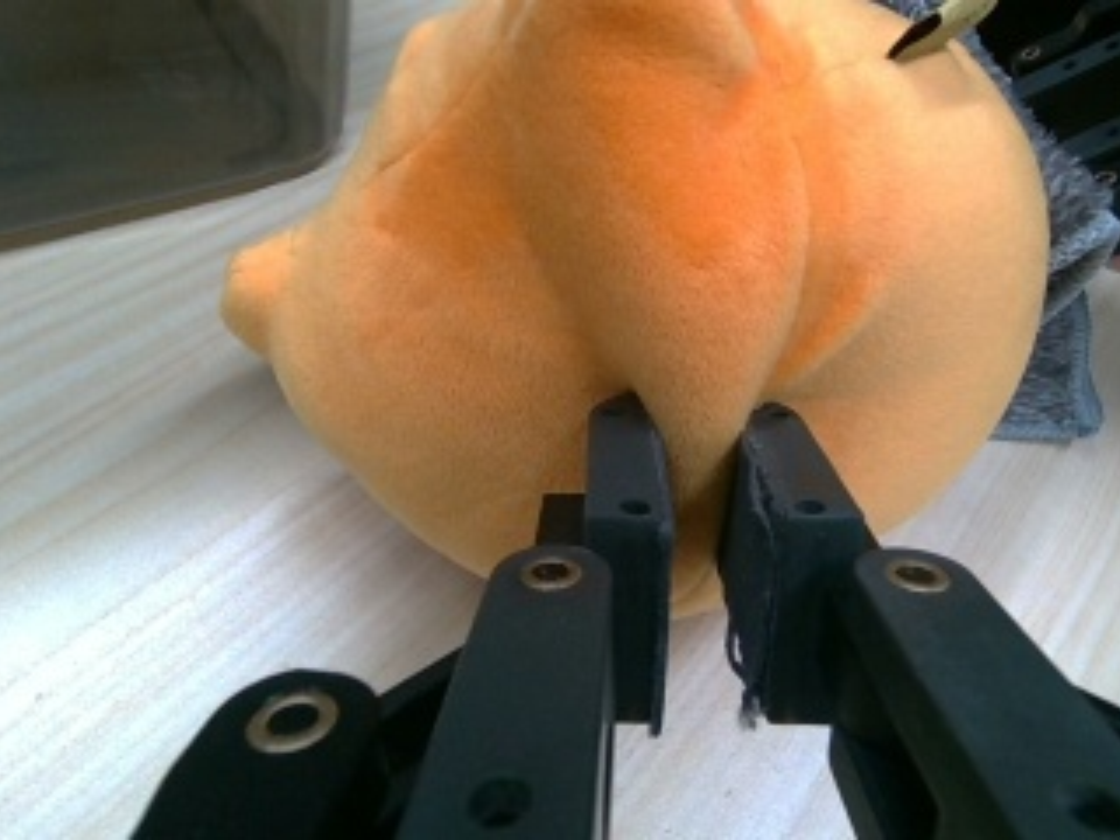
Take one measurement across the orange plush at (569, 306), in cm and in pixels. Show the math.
Actual size: about 15.8 cm
Edges: (225, 306), (1037, 306)
Size in pixels = 1037 - 225 = 812 px
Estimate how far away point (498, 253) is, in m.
0.100
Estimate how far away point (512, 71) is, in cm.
9.1
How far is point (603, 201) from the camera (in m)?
0.090
